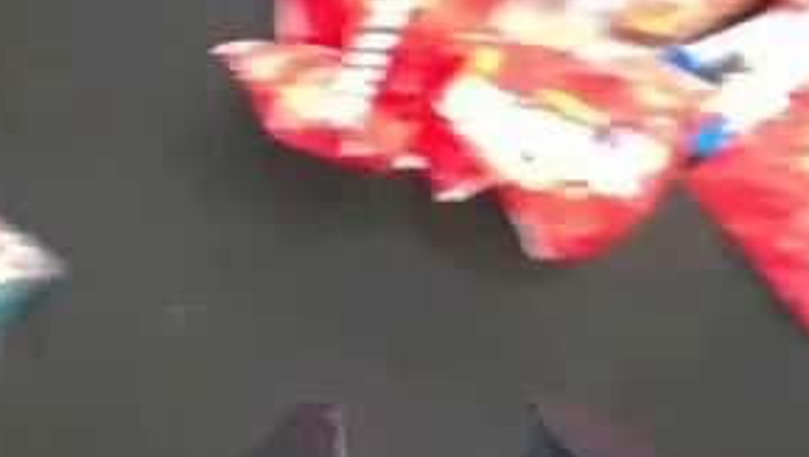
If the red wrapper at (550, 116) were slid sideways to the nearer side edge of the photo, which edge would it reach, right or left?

Right

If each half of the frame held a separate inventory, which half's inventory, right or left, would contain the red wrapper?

Right

